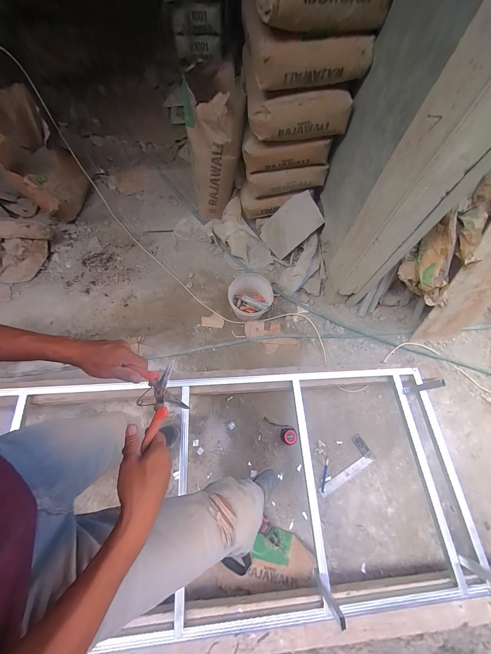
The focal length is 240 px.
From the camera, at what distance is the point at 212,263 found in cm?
142.2

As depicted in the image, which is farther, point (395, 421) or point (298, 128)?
point (395, 421)

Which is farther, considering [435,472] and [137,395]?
[435,472]

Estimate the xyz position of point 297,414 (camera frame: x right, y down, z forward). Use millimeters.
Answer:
(231, 388, 1075)

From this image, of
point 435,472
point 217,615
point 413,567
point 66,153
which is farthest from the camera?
point 66,153

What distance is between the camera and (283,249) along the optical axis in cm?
139.0

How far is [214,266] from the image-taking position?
141.5 centimetres

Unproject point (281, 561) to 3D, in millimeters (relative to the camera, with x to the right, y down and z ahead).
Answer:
(145, 944, 974)

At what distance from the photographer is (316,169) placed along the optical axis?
4.016 feet

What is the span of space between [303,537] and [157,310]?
1224mm

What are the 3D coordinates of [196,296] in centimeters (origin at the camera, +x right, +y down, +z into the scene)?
(-26.9, -16.9, 134.2)

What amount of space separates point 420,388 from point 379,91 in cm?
112.0

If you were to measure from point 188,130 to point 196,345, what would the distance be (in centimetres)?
109.9

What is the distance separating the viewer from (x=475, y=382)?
132.7 centimetres

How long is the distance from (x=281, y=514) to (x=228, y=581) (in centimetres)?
30.1

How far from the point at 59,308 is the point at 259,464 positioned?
4.037ft

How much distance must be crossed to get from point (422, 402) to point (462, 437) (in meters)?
0.26

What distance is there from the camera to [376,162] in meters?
0.89

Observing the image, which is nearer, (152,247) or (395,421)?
(395,421)

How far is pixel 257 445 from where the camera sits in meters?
1.14

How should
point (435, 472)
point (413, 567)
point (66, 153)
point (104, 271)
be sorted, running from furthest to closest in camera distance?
1. point (66, 153)
2. point (104, 271)
3. point (435, 472)
4. point (413, 567)

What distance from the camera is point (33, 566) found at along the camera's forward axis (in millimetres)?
338

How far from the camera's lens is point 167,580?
36.6 cm
